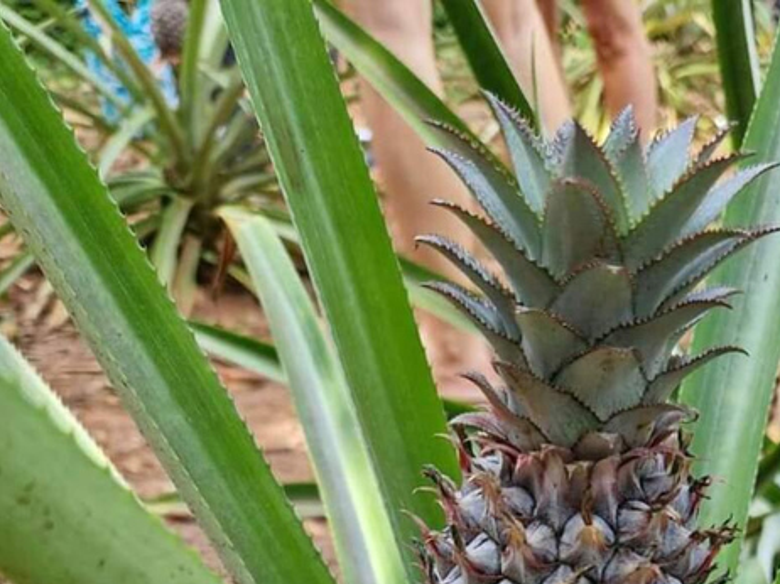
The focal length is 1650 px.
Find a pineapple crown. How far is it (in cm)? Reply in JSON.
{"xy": [590, 275], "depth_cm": 55.8}
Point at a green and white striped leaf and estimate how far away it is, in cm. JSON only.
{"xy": [335, 451], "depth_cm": 73.1}
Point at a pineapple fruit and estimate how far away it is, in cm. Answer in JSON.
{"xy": [581, 454], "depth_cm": 58.2}
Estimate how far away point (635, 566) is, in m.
0.578
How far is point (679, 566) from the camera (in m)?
0.592
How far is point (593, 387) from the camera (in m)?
0.572
